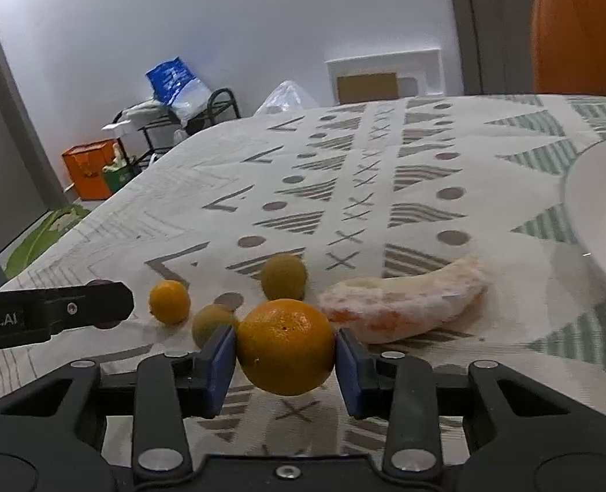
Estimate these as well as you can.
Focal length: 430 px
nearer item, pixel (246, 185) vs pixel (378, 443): pixel (378, 443)
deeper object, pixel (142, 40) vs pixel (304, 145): pixel (142, 40)
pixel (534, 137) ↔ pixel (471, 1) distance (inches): 52.6
